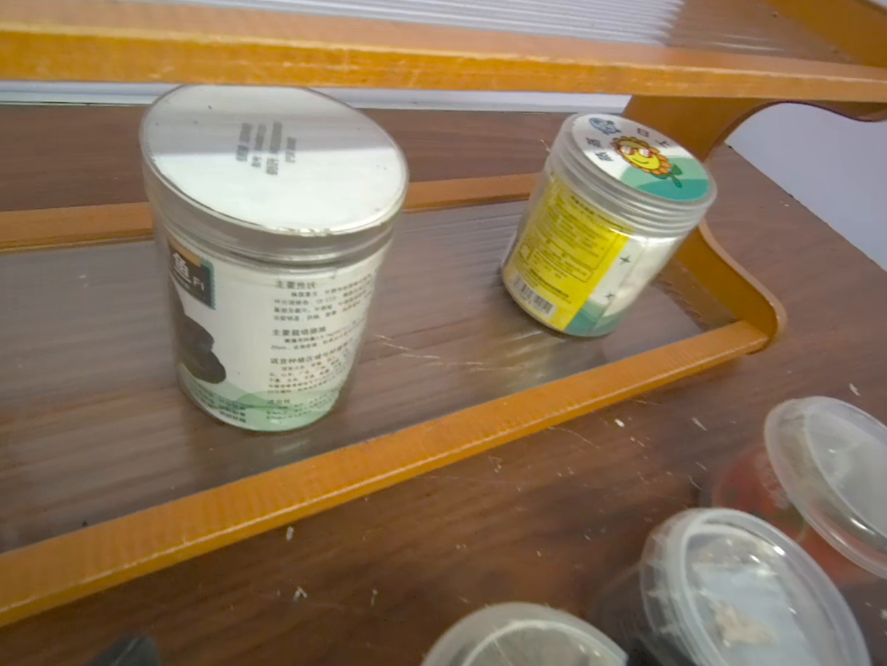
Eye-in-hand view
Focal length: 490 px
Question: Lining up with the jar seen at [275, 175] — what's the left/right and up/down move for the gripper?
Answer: That's 34 millimetres left and 67 millimetres up.

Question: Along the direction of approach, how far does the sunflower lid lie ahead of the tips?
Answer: About 211 millimetres.

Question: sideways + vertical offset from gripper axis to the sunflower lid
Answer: Jog 125 millimetres right and 65 millimetres up.

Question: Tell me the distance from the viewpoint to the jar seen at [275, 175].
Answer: Approximately 154 millimetres.

